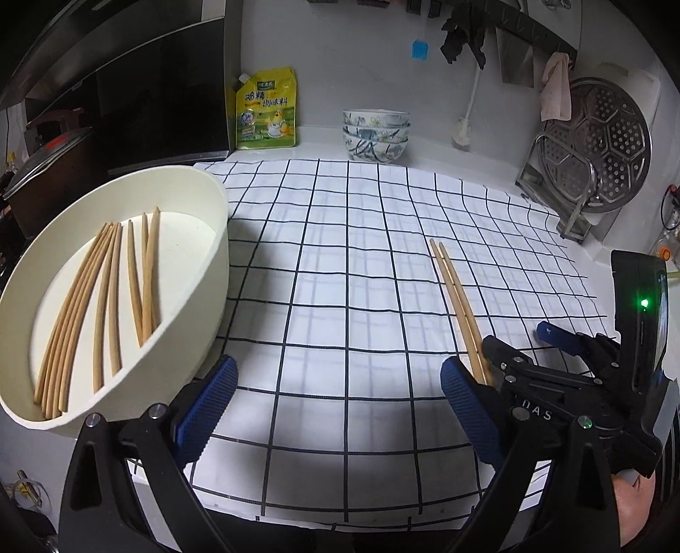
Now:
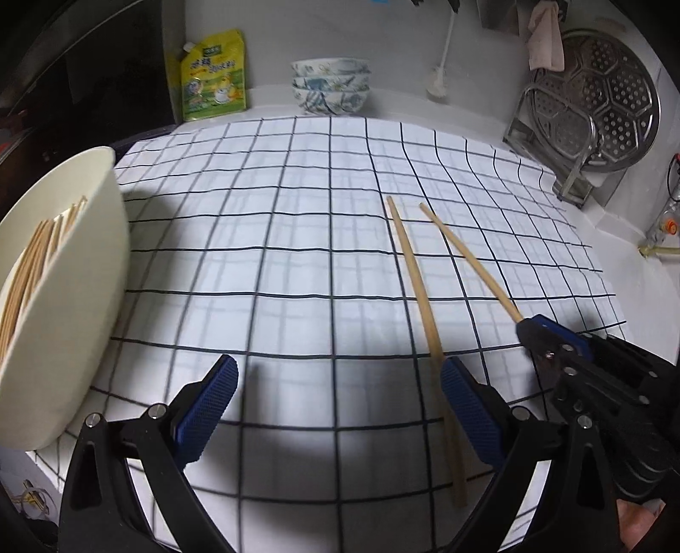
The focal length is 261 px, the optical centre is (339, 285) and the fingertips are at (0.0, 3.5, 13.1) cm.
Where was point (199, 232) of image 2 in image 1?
[288, 257]
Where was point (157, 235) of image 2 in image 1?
[247, 255]
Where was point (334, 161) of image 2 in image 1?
[385, 205]
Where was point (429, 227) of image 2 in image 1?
[460, 264]
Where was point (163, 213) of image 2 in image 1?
[246, 236]
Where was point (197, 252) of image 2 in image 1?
[290, 273]
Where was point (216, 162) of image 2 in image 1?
[284, 196]
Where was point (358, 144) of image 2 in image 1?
[401, 191]
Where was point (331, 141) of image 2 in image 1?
[380, 187]
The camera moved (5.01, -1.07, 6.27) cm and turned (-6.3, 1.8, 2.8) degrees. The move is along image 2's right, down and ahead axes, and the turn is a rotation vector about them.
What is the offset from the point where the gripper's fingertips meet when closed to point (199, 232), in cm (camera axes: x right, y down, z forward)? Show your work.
In image 1: (288, 257)
Lens distortion: too large to triangulate
Depth by eye ≈ 18.2 cm
Right of the camera ≈ -11.1 cm
Down from the camera ≈ -4.2 cm
Offset = (right, down, depth) − fingertips = (-11.1, -4.2, 18.2) − (0.0, 3.5, 13.1) = (-11.1, -7.7, 5.1) cm
Between the fingers? no
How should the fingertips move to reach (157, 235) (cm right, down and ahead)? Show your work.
In image 1: (247, 255)
Lens distortion: too large to triangulate
Depth by eye ≈ 17.8 cm
Right of the camera ≈ -15.4 cm
Down from the camera ≈ -4.2 cm
Offset = (right, down, depth) − fingertips = (-15.4, -4.2, 17.8) − (0.0, 3.5, 13.1) = (-15.4, -7.7, 4.7) cm
Between the fingers? no
